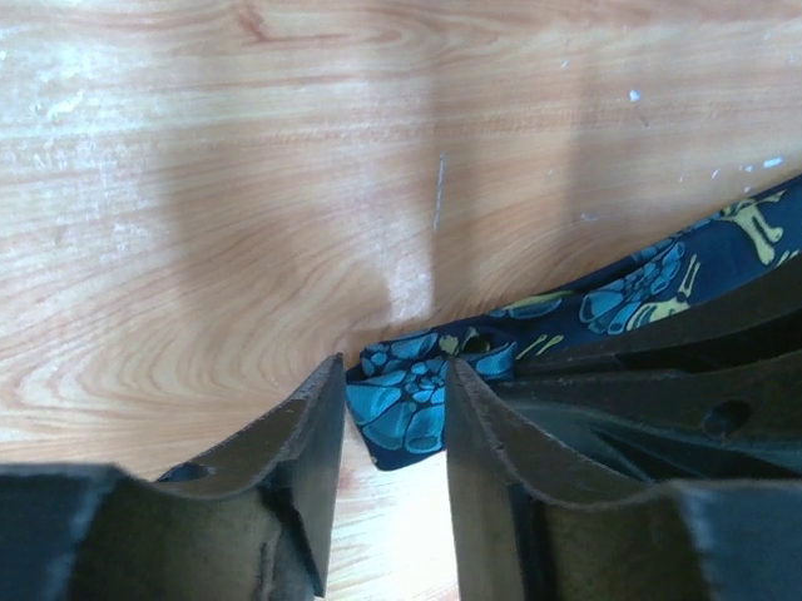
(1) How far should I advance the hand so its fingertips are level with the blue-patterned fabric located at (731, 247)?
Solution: 5.6 centimetres
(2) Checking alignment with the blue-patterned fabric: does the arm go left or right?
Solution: right
